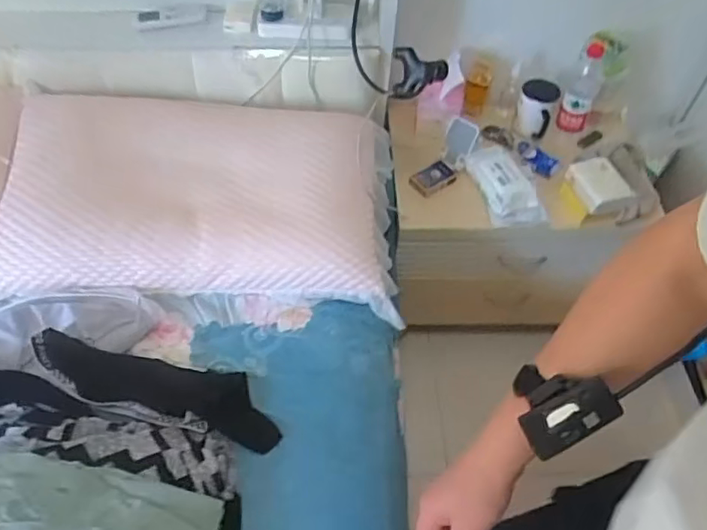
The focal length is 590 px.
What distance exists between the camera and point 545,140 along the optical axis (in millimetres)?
1324

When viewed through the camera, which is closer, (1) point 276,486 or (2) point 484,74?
(1) point 276,486

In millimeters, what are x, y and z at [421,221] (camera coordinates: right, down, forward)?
(134, -88, 1185)

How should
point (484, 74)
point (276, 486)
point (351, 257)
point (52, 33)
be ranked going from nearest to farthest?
point (276, 486) < point (351, 257) < point (52, 33) < point (484, 74)

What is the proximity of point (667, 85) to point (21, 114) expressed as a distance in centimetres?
134.1

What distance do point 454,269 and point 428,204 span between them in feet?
0.588

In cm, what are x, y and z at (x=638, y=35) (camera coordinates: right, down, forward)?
(57.8, -46.7, 122.7)

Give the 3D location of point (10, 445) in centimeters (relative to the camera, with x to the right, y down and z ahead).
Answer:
(-46.0, 24.2, 76.8)

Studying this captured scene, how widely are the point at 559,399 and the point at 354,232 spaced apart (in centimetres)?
63.8

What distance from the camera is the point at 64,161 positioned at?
105.0 centimetres

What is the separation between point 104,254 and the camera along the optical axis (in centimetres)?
100.0

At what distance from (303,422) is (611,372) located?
56.7 cm

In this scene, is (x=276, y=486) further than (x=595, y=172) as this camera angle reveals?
No

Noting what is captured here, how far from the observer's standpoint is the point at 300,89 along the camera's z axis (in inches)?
46.04

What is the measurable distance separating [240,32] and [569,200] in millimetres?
721

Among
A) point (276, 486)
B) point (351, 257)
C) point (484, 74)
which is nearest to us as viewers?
point (276, 486)

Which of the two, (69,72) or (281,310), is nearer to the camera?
(281,310)

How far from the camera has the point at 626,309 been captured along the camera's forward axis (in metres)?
0.434

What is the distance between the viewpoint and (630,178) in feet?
4.006

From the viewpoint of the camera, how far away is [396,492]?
0.890 m

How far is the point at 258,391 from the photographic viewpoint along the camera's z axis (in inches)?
36.11

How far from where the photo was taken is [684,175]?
1.395 m

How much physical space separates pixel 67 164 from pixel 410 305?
2.633 feet
